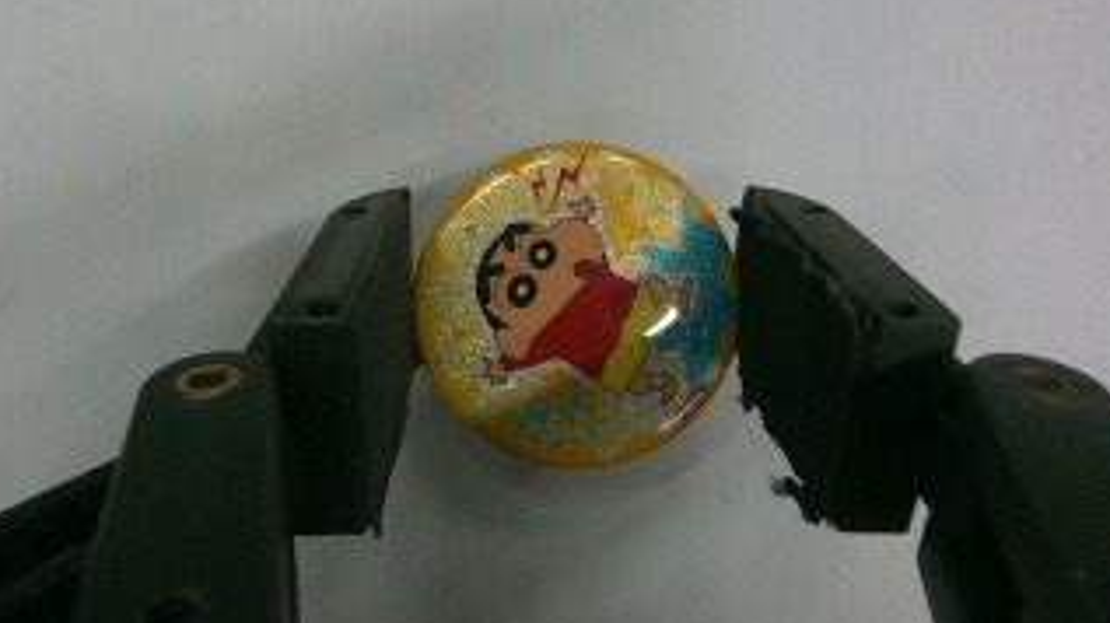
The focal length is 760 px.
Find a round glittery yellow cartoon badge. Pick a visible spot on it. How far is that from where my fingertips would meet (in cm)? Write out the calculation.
Where the fingertips would meet: pixel (569, 275), depth ≈ 11.4 cm
Round glittery yellow cartoon badge: pixel (579, 267), depth ≈ 8.8 cm
Ahead = object depth − fingertip depth = 8.8 − 11.4 = -2.6 cm
Right of the fingertips ≈ -0.1 cm
Down from the fingertips ≈ -0.3 cm
Distance = √(ahead² + right² + down²) = √((-2.6)² + (-0.1)² + (-0.3)²) = 2.6 cm
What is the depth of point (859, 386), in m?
0.070
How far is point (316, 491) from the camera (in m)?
0.073
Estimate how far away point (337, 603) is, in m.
0.113
